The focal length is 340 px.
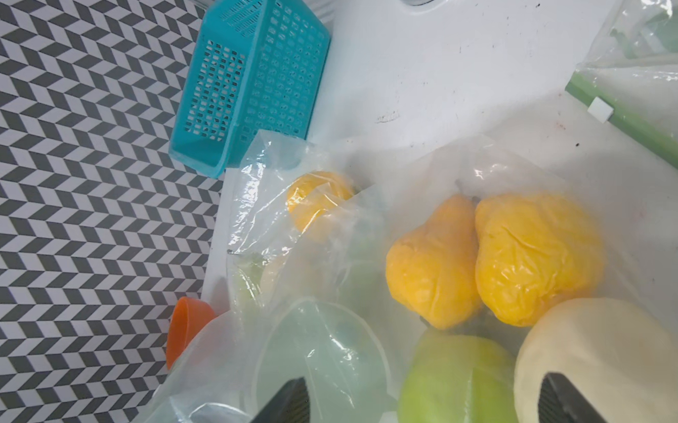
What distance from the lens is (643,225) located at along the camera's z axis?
0.529 ft

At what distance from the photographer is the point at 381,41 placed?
379 millimetres

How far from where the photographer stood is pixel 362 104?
0.387 m

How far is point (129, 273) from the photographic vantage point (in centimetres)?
69.5

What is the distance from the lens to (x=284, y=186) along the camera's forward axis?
0.361 m

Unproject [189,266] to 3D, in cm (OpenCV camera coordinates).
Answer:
(-29.0, 10.1, 75.3)

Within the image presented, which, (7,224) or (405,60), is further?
(7,224)

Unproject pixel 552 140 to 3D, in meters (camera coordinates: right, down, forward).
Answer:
(0.142, -0.044, 0.208)

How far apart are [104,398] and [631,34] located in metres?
0.867

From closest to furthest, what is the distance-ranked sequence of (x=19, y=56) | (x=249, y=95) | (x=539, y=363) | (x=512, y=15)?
(x=539, y=363) < (x=512, y=15) < (x=249, y=95) < (x=19, y=56)

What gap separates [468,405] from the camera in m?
0.159

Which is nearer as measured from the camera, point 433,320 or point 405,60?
point 433,320

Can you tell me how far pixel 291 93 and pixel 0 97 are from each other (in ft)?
1.496

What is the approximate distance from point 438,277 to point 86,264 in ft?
2.175

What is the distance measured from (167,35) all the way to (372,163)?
56.4cm

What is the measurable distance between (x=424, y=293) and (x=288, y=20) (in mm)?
362

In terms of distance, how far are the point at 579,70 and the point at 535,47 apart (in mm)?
45

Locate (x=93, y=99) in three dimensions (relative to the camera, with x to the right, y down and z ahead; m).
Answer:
(-0.407, -0.179, 0.645)

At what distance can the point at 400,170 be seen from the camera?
314mm

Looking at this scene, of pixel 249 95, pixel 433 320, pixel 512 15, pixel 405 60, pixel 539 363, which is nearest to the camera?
pixel 539 363

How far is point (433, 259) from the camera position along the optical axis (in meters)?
0.200

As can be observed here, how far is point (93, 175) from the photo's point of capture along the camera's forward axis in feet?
2.145

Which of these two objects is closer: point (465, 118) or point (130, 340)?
point (465, 118)
